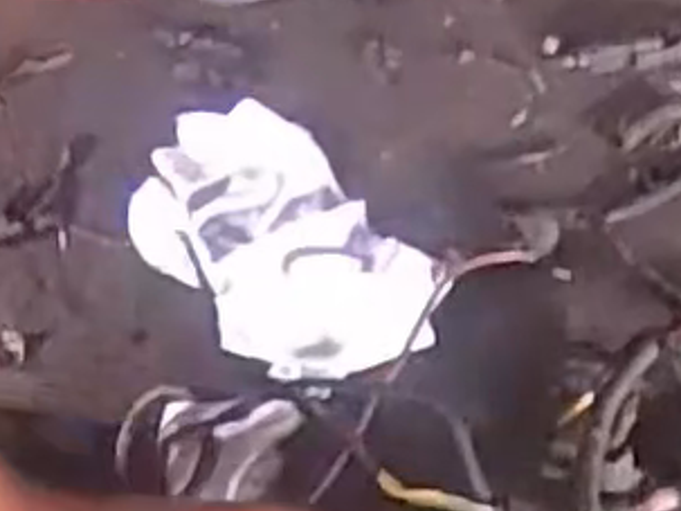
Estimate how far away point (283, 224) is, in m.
0.879
